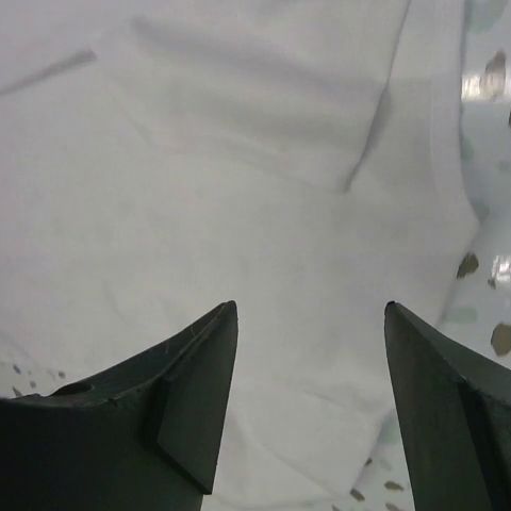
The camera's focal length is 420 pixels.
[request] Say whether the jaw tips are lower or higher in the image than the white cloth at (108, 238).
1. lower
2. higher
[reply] 1
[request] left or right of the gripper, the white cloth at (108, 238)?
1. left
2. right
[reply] 1
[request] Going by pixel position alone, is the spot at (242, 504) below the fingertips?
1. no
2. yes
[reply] 2
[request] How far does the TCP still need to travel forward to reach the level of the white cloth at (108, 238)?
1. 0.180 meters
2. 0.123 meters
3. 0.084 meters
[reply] 2
